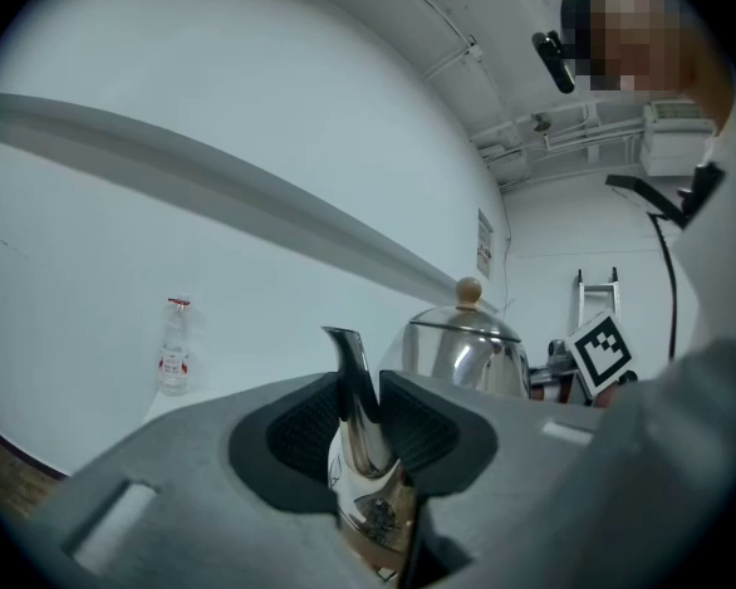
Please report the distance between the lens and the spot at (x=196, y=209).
Around 16.5 in.
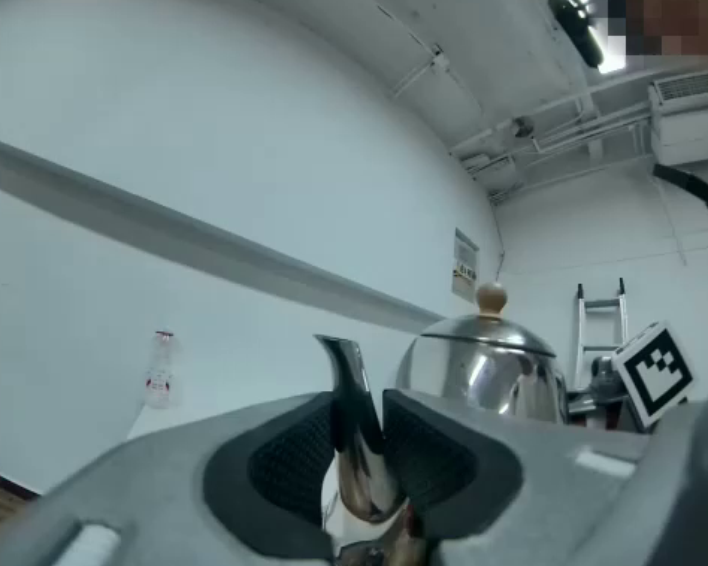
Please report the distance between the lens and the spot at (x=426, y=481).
Around 2.8 in.
